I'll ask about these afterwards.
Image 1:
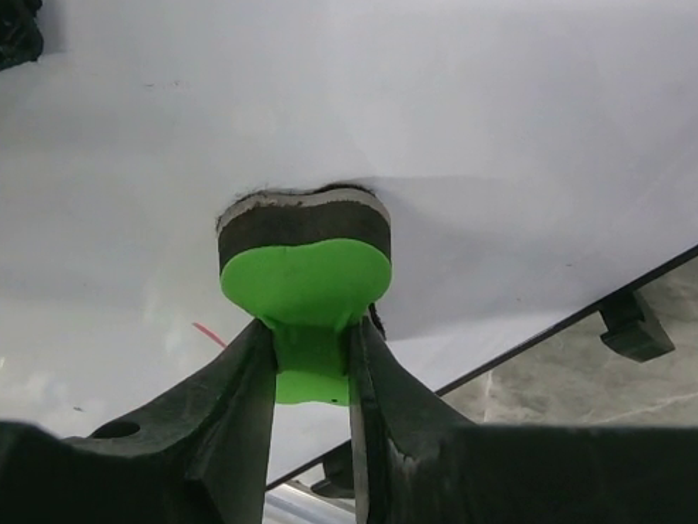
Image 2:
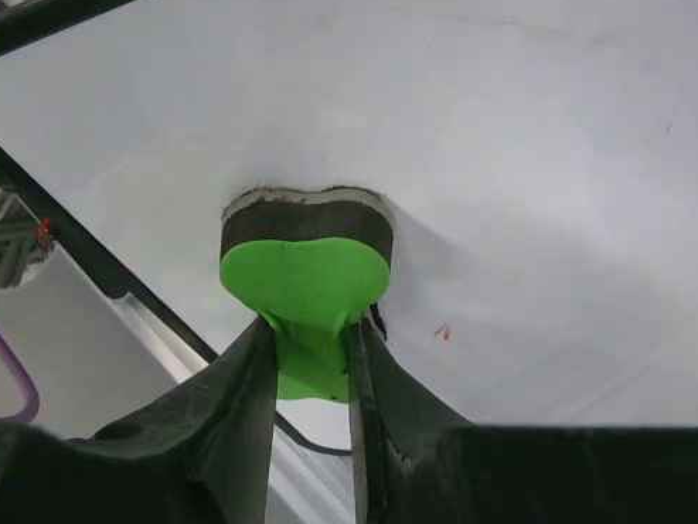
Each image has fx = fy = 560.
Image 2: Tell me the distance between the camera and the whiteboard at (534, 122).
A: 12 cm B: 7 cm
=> A
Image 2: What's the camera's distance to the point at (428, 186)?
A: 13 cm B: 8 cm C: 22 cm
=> A
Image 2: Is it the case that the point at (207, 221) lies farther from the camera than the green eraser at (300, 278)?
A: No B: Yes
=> B
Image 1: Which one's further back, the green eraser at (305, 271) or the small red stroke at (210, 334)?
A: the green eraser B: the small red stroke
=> B
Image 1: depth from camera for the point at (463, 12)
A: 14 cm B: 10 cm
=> B
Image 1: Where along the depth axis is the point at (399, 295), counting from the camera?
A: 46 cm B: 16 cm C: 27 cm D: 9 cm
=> B
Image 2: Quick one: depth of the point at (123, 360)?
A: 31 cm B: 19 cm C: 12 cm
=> A
